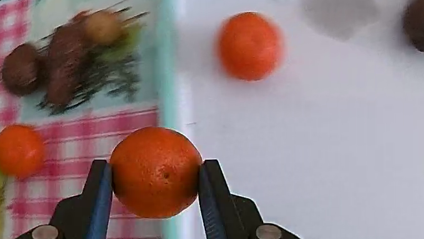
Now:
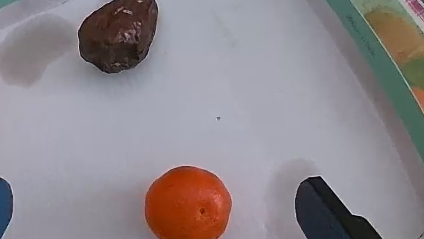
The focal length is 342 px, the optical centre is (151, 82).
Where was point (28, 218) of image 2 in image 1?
[341, 165]
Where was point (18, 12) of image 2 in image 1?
out of view
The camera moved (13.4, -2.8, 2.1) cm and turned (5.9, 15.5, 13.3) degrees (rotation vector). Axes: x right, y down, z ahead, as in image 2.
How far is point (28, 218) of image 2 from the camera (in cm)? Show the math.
In image 1: (341, 165)
Lens distortion: too large to triangulate
Depth by eye: about 16.3 cm
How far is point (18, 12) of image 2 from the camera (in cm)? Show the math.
In image 1: out of view, so can't triangulate
Depth by eye: about 22.0 cm
